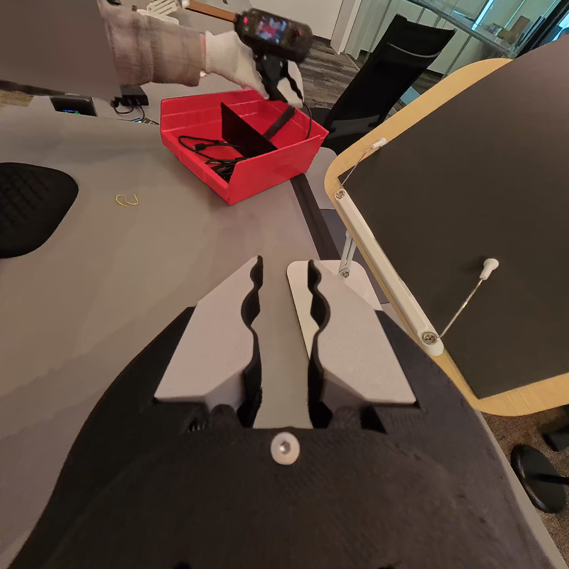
1. what is distance of the black chair at (385, 77) to the camera
a) 274 mm
b) 421 mm
c) 646 mm
d) 992 mm
d) 992 mm
2. Who is nearer to the camera, point (405, 81) or the black hub at (132, 99)?
a) point (405, 81)
b) the black hub at (132, 99)
b) the black hub at (132, 99)
3. the depth at point (164, 65)?
a) 409 mm
b) 188 mm
a) 409 mm
